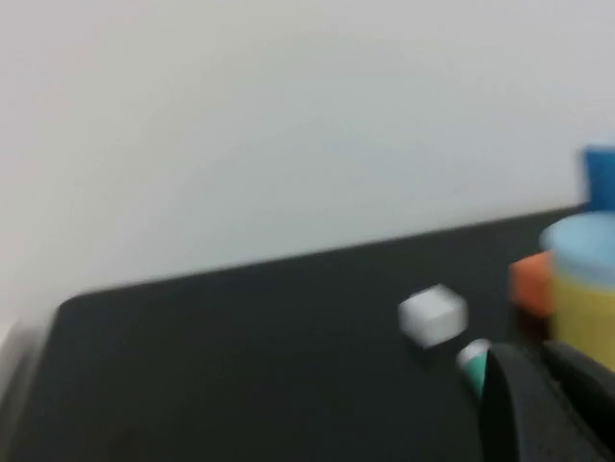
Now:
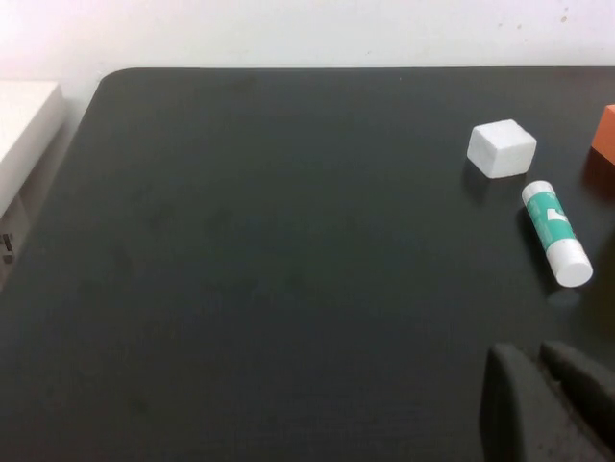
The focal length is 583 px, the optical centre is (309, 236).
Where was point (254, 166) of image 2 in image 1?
[208, 372]
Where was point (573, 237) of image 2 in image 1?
hidden
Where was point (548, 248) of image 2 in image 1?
hidden
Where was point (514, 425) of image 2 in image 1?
on the gripper
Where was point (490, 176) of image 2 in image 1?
[426, 346]
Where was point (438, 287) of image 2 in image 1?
out of view
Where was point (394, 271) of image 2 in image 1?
out of view
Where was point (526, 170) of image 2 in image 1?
[460, 332]
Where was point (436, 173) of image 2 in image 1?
[379, 350]
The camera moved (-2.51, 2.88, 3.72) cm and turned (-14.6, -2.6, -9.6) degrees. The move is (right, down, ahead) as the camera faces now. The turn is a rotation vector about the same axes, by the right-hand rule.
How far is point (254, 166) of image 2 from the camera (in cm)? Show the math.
In image 1: (208, 372)
Lens distortion: small
With the camera's turn undone = (208, 372) rotated by (14.6, 2.6, 9.6) degrees = (229, 205)
Parallax in y = 205 - 166 = 39 px
Pixels from centre = 205 - 236 = -31 px
Depth = (focal length * move down - pixels from centre * move ahead) / parallax = (583 * 2.88 - (-31) * 3.72) / 39 = (1679.04 - (-115.32)) / 39 = 1794.36 / 39 = 46.0 cm
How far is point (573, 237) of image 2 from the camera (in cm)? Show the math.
In image 1: hidden, so can't triangulate
Estimated depth ~ 36.7 cm
